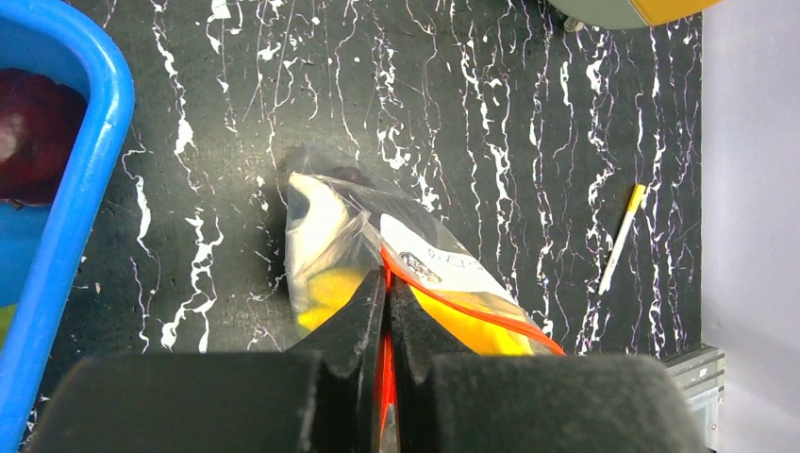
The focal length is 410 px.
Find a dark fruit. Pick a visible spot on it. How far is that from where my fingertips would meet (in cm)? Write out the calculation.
Where the fingertips would meet: pixel (387, 282), depth ≈ 14.9 cm
Dark fruit: pixel (42, 108), depth ≈ 23.7 cm
Forward = object depth - fingertip depth = 23.7 - 14.9 = 8.8 cm
Right of the fingertips ≈ -20.4 cm
Down from the fingertips ≈ -9.1 cm
Total distance = √(forward² + right² + down²) = √(8.8² + (-20.4)² + (-9.1)²) = 24.0 cm
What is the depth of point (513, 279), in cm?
48.2
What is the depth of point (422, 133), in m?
0.417
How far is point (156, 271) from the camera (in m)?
0.324
